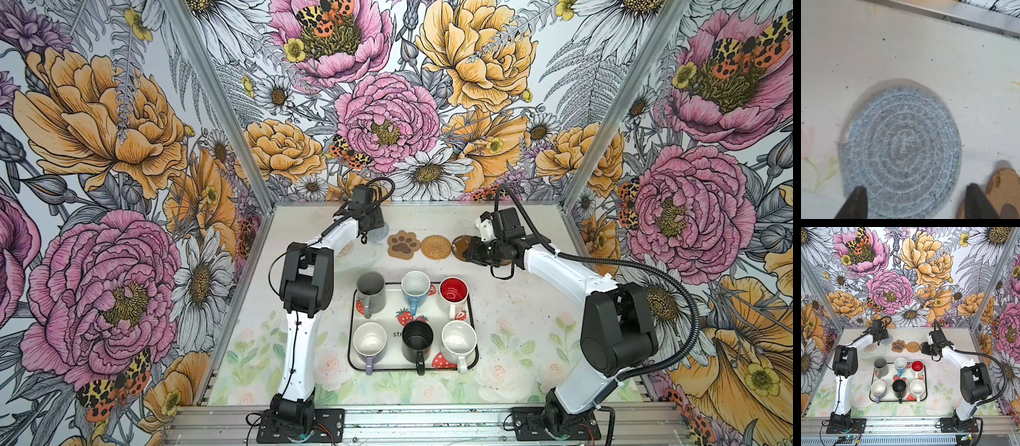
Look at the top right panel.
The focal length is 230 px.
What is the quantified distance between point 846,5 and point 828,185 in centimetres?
15.0

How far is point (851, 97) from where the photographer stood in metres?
0.203

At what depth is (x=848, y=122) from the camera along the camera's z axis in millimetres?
200

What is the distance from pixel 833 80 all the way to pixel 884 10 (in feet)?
0.274

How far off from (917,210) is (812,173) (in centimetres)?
8.7

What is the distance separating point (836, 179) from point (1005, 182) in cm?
14.8

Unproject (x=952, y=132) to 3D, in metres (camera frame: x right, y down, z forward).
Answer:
(0.039, 0.018, 0.221)

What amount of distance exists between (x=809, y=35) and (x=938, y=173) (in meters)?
0.162

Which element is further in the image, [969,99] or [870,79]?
[969,99]

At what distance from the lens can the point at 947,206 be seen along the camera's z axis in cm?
21.0

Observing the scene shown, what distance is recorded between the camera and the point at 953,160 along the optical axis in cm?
21.7

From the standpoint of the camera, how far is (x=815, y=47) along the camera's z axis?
20.1 centimetres

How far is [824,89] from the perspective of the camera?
198 mm

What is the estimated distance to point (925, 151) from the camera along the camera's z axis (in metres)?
0.212

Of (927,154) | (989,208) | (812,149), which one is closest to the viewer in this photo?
(989,208)

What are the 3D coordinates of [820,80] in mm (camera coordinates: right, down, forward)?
(-77, -24, 198)

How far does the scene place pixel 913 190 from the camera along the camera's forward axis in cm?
20.3

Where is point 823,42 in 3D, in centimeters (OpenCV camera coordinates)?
(-7.9, -5.7, 20.3)

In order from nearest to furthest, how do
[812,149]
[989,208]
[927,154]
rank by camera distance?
[989,208] < [812,149] < [927,154]

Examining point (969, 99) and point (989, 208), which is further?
point (969, 99)

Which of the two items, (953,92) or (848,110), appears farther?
(953,92)

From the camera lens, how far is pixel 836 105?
7.84 inches

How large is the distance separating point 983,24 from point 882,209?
0.210m
